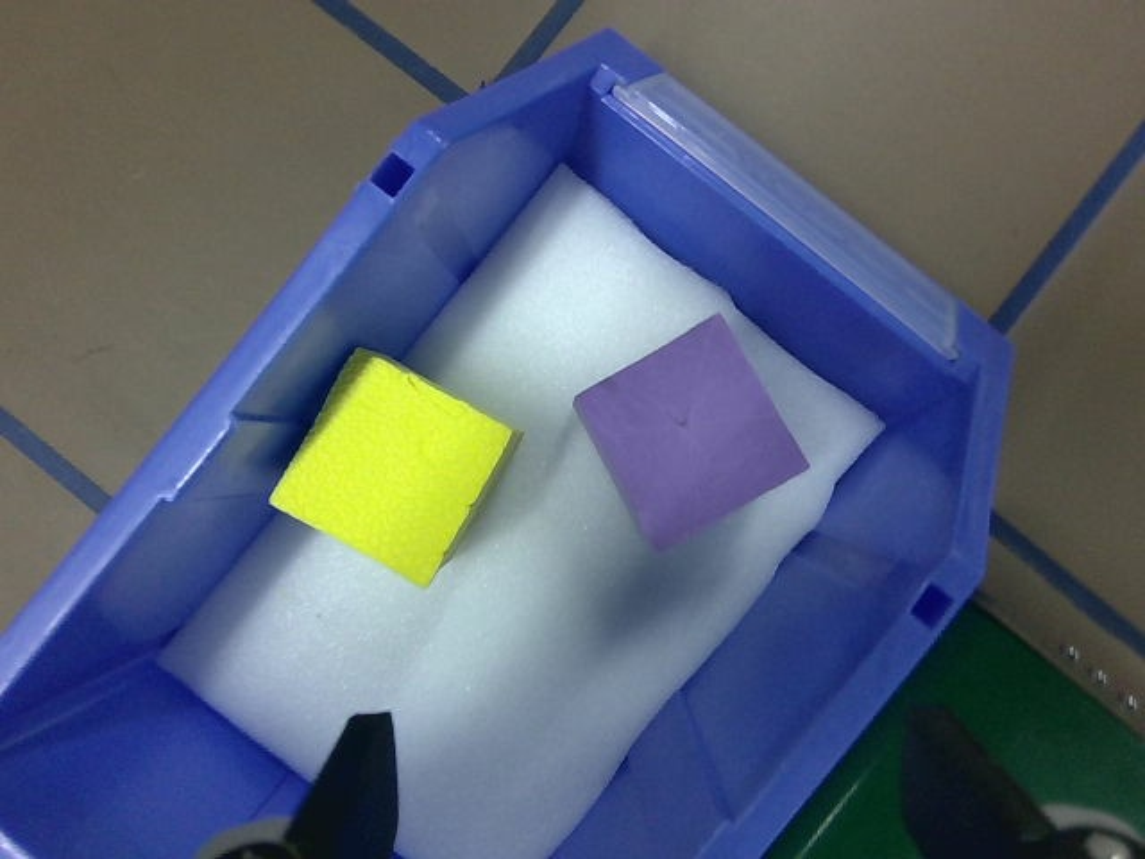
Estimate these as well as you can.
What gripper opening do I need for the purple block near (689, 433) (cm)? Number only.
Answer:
5.9
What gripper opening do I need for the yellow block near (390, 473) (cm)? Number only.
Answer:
6.0
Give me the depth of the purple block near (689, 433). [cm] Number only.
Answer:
28.0
